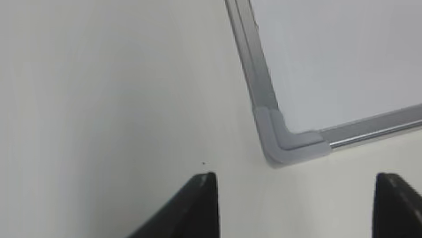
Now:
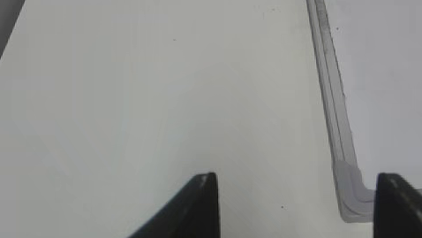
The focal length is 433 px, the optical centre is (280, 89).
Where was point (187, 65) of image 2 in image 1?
[60, 2]
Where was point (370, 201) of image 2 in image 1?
[294, 148]
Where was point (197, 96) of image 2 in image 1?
[81, 44]
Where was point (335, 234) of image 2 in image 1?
[262, 183]
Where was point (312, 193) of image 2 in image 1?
[233, 143]
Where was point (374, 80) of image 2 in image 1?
[288, 0]
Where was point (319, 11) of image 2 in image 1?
out of view
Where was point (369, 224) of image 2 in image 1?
[295, 167]
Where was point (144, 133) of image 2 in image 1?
[25, 100]
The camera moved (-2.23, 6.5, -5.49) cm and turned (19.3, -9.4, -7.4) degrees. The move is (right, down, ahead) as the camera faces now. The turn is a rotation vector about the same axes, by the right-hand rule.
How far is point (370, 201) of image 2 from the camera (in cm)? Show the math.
In image 1: (294, 148)
Lens distortion: small
With the camera's turn undone = (294, 148) rotated by (-19.3, 9.4, 7.4) degrees = (353, 319)
Shift in y = 319 - 201 = 118 px
Pixels from centre = 319 - 89 = 230 px
Depth = (focal length * move down - pixels from centre * move ahead) / shift = (433 * 6.5 - 230 * (-5.49)) / 118 = (2814.5 - (-1262.7)) / 118 = 4077.2 / 118 = 34.6 cm
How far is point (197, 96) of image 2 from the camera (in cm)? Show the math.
In image 1: (81, 44)
Lens distortion: small
With the camera's turn undone = (81, 44) rotated by (-19.3, 9.4, 7.4) degrees = (158, 170)
Shift in y = 170 - 96 = 74 px
Pixels from centre = 170 - 89 = 81 px
Depth = (focal length * move down - pixels from centre * move ahead) / shift = (433 * 6.5 - 81 * (-5.49)) / 74 = (2814.5 - (-444.69)) / 74 = 3259.19 / 74 = 44.0 cm
